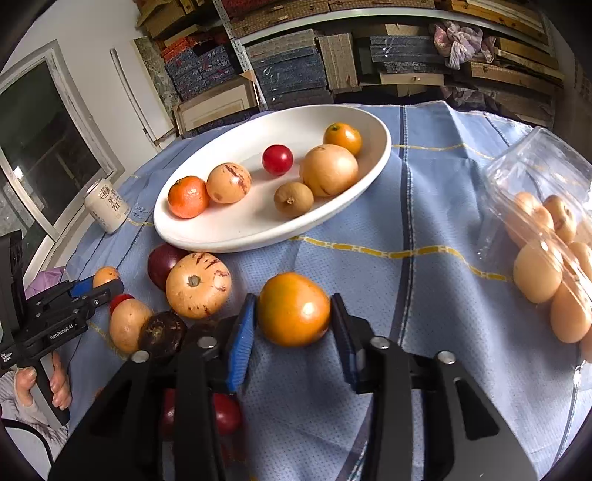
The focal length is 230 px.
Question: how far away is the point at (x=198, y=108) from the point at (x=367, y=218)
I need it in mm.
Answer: Somewhere around 1475 millimetres.

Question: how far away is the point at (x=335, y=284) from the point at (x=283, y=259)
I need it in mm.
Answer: Somewhere around 44 millimetres.

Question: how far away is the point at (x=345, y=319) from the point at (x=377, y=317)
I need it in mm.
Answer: Somewhere around 36 millimetres.

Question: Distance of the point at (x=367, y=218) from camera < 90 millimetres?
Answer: No.

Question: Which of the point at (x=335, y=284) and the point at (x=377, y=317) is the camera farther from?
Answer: The more distant is the point at (x=335, y=284).

